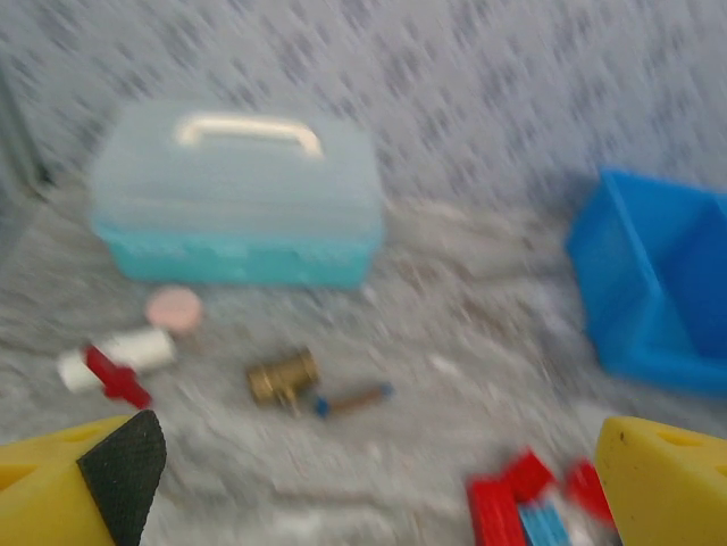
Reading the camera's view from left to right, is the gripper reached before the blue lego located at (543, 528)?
Yes
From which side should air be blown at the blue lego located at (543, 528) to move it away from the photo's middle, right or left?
Left
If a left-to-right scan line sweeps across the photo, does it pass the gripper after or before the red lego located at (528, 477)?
Before
